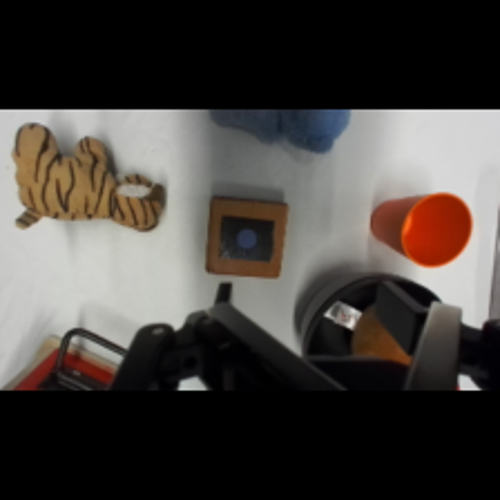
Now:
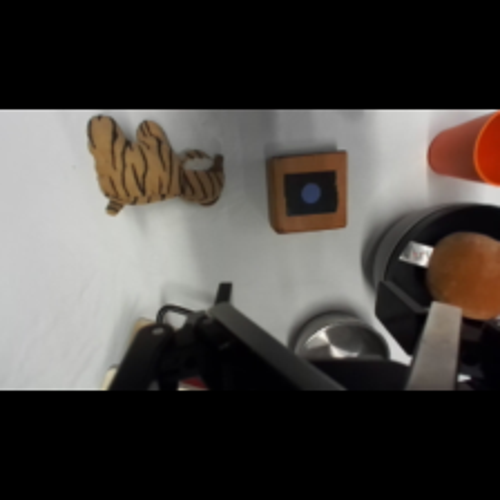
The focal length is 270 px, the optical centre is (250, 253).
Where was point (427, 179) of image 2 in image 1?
[368, 245]
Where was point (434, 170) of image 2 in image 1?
[375, 237]
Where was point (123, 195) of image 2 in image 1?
[42, 208]
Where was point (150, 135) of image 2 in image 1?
[89, 152]
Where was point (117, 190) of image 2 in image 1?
[34, 203]
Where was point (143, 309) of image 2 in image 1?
[57, 326]
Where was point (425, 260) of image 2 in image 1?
[352, 323]
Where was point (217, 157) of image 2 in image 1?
[157, 186]
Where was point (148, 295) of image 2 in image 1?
[65, 313]
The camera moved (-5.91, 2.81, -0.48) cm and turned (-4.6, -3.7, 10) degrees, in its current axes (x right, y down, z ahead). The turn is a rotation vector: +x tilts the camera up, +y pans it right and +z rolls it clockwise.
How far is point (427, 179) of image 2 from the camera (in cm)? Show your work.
Same point in image 1: (368, 245)
Lens distortion: small
Corrected for the turn = (368, 245) rotated by (4.6, 3.7, -10) degrees = (385, 200)
Disparity in x = 385 − 427 = -42 px
Pixels from centre = 385 − 250 = 135 px
Depth = (focal length × move right − pixels from centre × move ahead) ÷ disparity = (270 × (-5.91) − 135 × (-0.48)) ÷ (-42) = (-1595.7 − (-64.8)) ÷ (-42) = -1530.9 ÷ (-42) = 36.5 cm
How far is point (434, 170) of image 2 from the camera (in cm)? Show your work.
Same point in image 1: (375, 237)
Lens distortion: small
Corrected for the turn = (375, 237) rotated by (4.6, 3.7, -10) degrees = (391, 190)
Disparity in x = 391 − 434 = -43 px
Pixels from centre = 391 − 250 = 141 px
Depth = (focal length × move right − pixels from centre × move ahead) ÷ disparity = (270 × (-5.91) − 141 × (-0.48)) ÷ (-43) = (-1595.7 − (-67.68)) ÷ (-43) = -1528.02 ÷ (-43) = 35.5 cm
